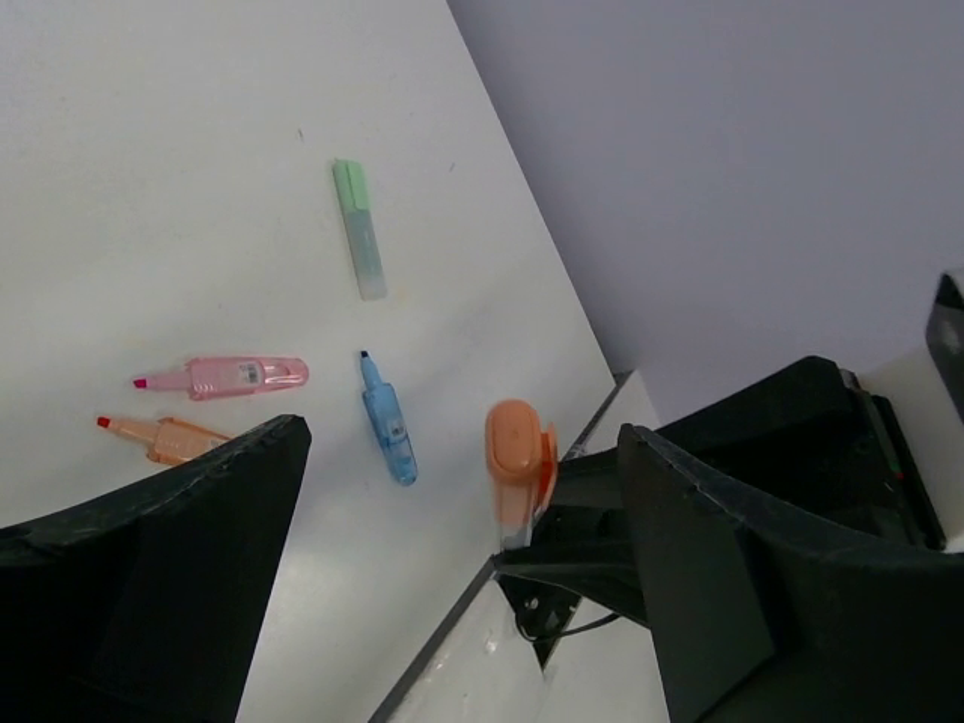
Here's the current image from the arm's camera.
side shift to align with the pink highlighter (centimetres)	left 16.8
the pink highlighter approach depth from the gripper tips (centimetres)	14.8
